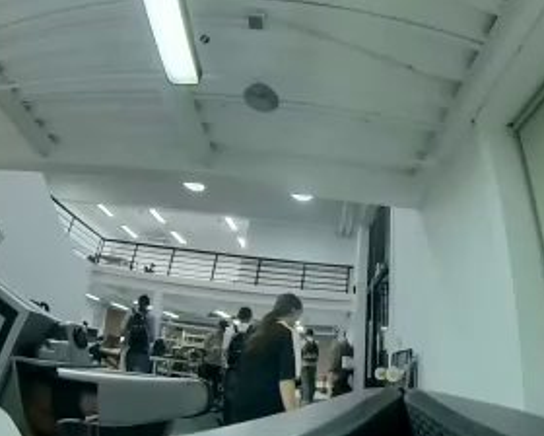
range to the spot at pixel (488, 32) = 1054mm
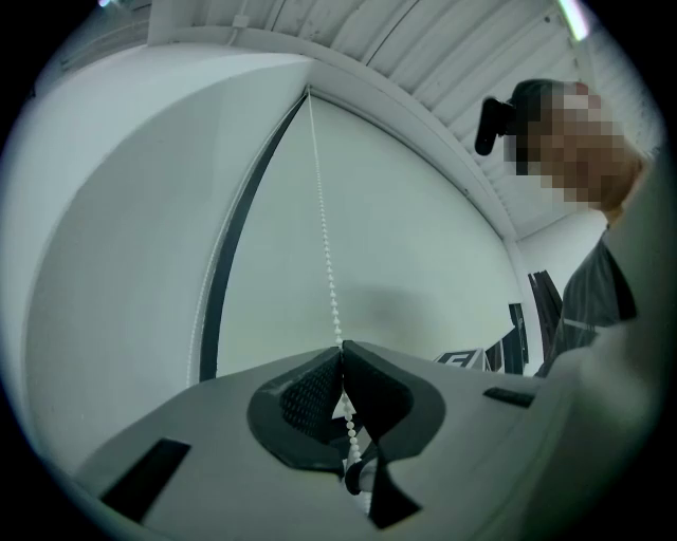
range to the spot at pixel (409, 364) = 71mm
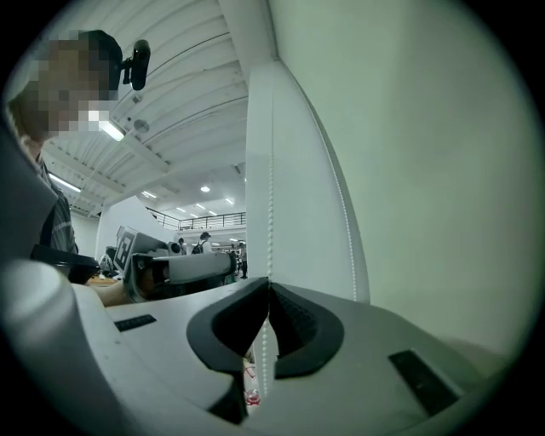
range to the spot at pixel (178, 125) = 1165mm
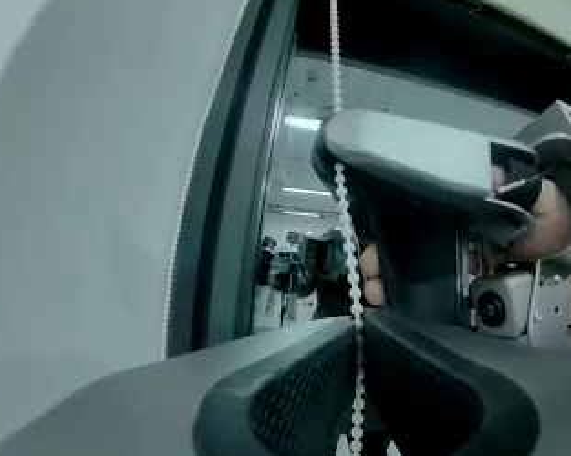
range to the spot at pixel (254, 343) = 88mm
